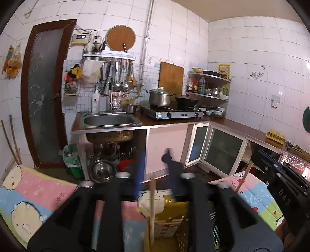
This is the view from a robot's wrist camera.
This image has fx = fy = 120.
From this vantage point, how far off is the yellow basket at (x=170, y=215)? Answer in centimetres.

~14.4 centimetres

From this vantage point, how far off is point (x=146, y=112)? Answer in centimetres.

~125.6 centimetres

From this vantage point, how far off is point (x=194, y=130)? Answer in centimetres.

~134.5 centimetres

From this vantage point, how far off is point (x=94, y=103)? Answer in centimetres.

~117.3 centimetres

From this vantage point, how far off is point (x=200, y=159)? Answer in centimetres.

~161.1 centimetres

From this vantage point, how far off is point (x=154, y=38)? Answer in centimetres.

~132.6 centimetres

